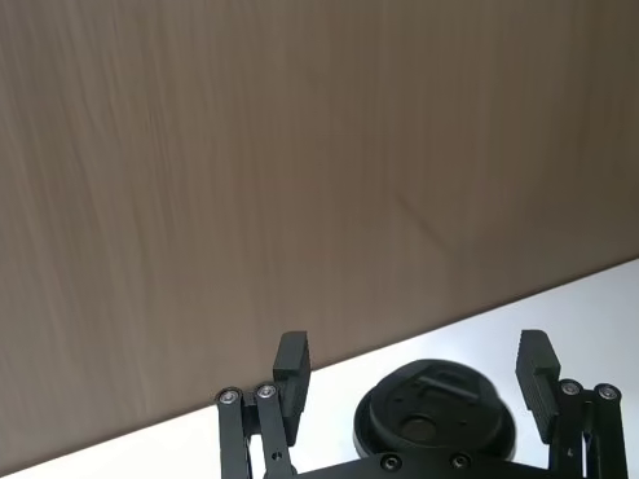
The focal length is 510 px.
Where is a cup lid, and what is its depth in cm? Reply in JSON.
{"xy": [435, 408], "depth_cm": 27.5}
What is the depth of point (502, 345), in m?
0.53
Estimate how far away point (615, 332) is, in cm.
56.1
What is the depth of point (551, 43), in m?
0.53
